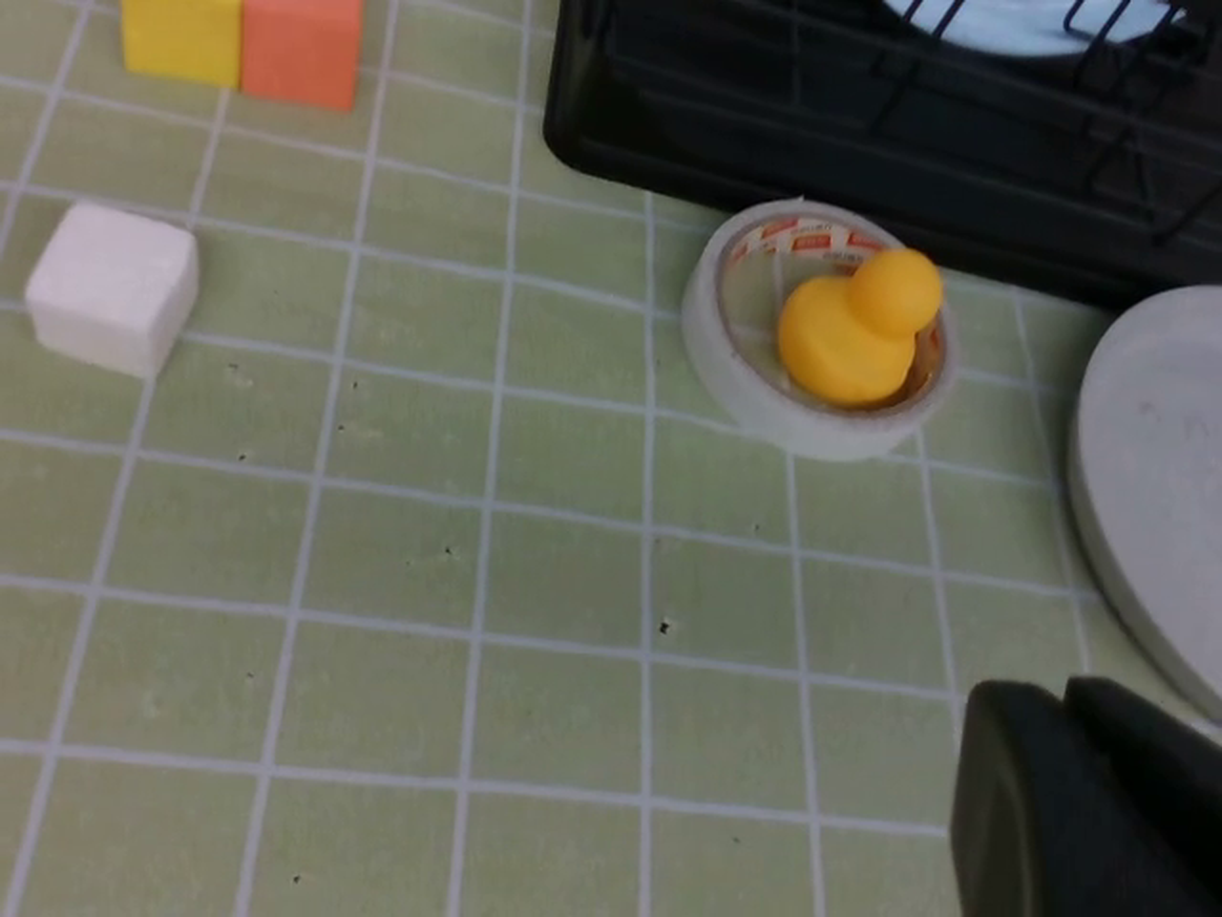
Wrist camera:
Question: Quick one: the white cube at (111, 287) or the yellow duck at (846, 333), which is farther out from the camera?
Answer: yellow duck

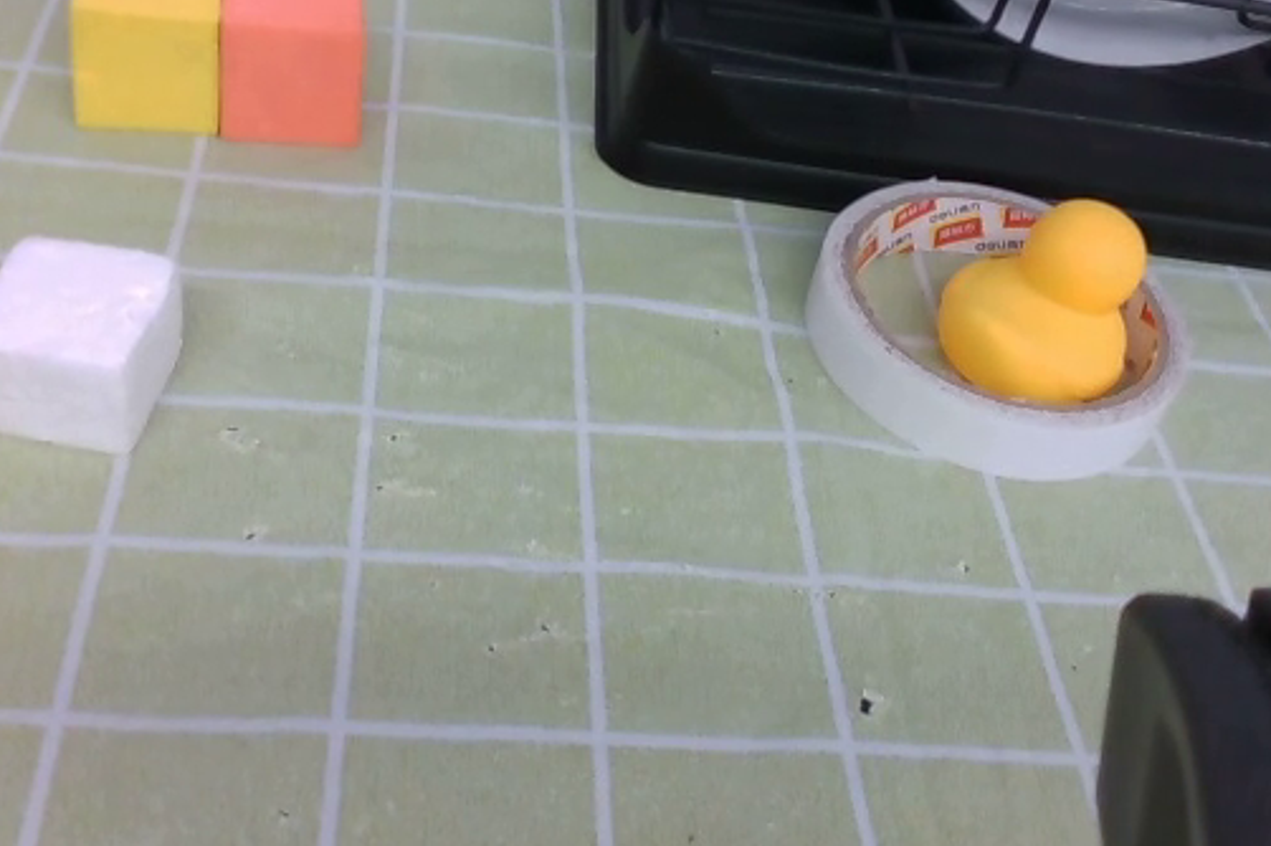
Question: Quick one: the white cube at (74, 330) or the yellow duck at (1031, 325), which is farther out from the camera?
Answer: yellow duck

